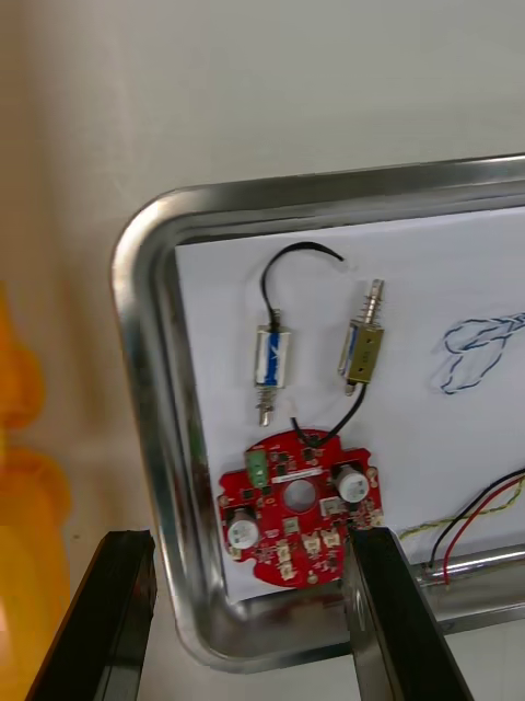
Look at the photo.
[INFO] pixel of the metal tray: (147, 360)
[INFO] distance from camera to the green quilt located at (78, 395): No green quilt in view
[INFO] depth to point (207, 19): 7.5 in
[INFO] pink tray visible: N
